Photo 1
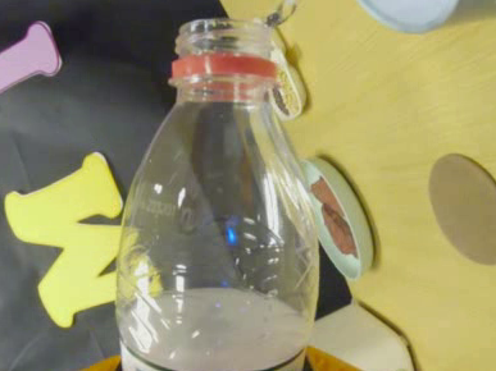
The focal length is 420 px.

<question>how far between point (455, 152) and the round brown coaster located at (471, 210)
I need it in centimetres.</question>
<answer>6.2 centimetres.</answer>
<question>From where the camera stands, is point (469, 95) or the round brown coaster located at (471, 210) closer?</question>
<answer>Point (469, 95).</answer>
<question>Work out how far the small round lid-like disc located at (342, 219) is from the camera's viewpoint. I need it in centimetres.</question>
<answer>60.1 centimetres.</answer>
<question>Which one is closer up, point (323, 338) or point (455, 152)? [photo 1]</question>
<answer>Point (455, 152).</answer>
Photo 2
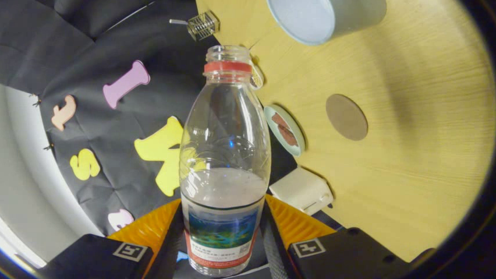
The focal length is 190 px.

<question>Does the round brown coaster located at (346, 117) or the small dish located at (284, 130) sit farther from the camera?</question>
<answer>The small dish.</answer>
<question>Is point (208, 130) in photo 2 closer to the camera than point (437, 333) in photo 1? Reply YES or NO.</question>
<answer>YES.</answer>
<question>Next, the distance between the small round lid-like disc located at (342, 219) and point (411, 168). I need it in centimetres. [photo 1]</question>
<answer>19.9 centimetres.</answer>
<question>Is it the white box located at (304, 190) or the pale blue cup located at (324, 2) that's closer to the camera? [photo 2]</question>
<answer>The pale blue cup.</answer>
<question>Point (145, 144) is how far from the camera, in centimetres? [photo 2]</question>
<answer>82.7 centimetres.</answer>
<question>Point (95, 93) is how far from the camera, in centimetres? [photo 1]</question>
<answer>83.3 centimetres.</answer>
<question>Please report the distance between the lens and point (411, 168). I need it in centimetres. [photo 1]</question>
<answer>42.0 centimetres.</answer>
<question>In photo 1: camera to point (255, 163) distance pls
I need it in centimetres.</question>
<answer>10.2 centimetres.</answer>
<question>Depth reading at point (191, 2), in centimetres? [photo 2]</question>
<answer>74.6 centimetres.</answer>
